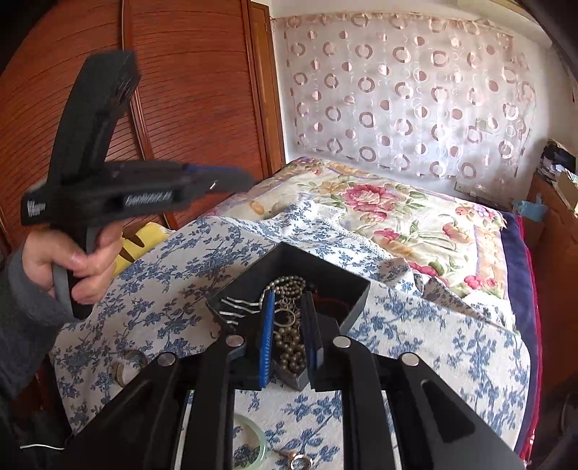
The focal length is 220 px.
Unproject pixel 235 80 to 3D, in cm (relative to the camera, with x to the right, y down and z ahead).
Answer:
(-27.5, -86.3, 91.5)

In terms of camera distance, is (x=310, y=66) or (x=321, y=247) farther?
(x=310, y=66)

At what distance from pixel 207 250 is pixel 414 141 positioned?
1844 millimetres

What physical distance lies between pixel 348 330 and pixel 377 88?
191.7 cm

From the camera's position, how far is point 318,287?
0.912ft

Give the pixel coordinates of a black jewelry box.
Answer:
(358,300)

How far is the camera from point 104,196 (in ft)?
0.26

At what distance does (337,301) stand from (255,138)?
119.4 centimetres

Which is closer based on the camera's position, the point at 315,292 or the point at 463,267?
the point at 315,292

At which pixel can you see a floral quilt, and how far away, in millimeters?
(415, 217), 888 millimeters

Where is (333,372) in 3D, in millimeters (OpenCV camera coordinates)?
(17, 46, 69)

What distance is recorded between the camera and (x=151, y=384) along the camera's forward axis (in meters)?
0.05

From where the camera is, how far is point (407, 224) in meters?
0.85

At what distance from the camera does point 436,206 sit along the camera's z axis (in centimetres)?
92.5

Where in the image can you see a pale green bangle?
(253, 445)

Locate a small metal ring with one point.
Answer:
[300,461]

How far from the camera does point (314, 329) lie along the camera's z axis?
88 mm

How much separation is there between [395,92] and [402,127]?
31.0cm

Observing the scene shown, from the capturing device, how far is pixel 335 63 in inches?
56.22

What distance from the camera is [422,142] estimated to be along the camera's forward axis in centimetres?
145.5
